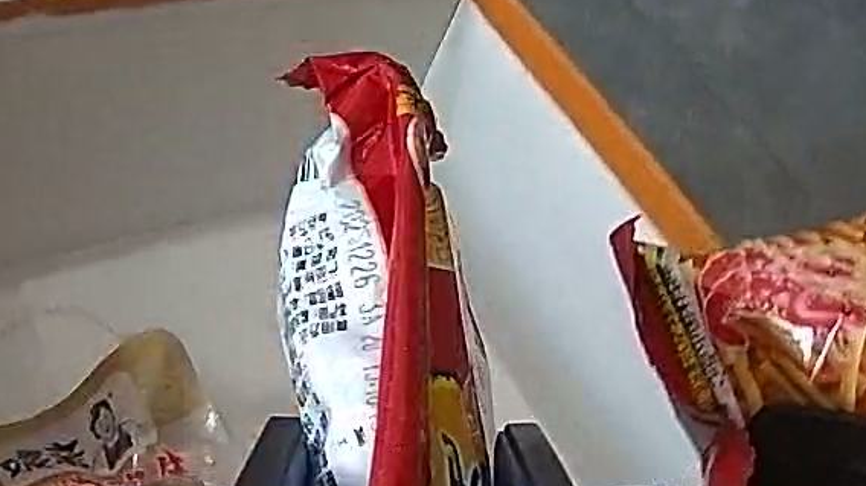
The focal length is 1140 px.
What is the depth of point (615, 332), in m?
0.36
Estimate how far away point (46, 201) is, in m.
0.34
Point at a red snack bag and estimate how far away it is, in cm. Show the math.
Pixel: (381, 342)
Edges: (304, 420), (486, 401)
Size in pixels = √((486 − 304)² + (420 − 401)²) = 183 px
Physical size ≈ 2.2 cm
Depth = focal length × physical size ÷ size in pixels = 1140 × 2.2 ÷ 183 = 13.7 cm
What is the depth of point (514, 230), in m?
0.39
